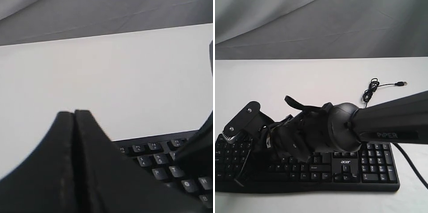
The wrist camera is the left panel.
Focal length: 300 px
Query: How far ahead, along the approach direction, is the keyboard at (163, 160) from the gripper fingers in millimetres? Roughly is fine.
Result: Close to 167 mm.
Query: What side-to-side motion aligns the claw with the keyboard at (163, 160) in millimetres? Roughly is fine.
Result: Approximately 98 mm right.
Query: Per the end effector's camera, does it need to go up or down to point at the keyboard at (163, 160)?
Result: Down.
